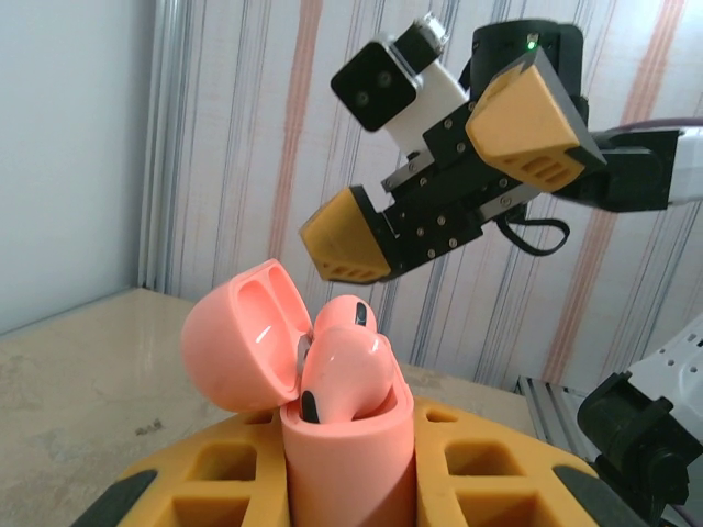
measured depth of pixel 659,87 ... 61 cm.
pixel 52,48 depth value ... 62 cm.
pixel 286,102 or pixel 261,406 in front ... Pixel 261,406.
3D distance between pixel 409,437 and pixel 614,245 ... 73 cm.
